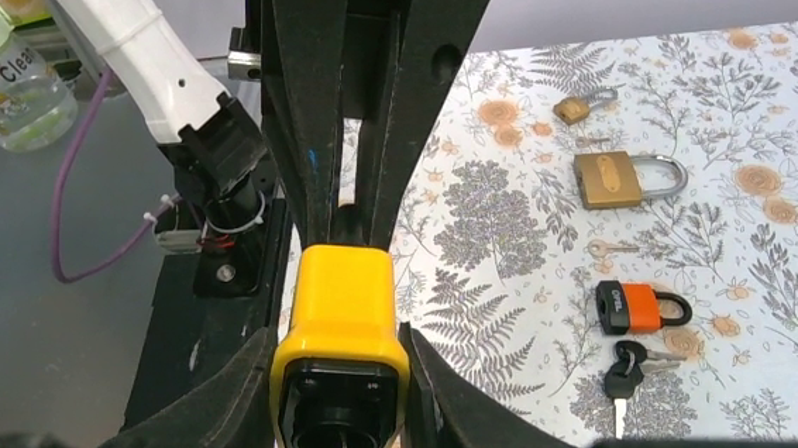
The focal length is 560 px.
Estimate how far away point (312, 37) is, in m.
0.141
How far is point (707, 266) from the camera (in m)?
0.485
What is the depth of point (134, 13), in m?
0.421
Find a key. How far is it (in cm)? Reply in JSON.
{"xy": [598, 248], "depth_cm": 51.4}
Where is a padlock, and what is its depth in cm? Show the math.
Pixel: (605, 176)
Opposite edges: (576, 182), (687, 174)
Size in the image = √((687 - 576)² + (182 - 174)²) = 111 px
True size ≈ 10.7 cm
Depth = focal length · true size / size in the image = 560 · 10.7 / 111 = 54.0 cm
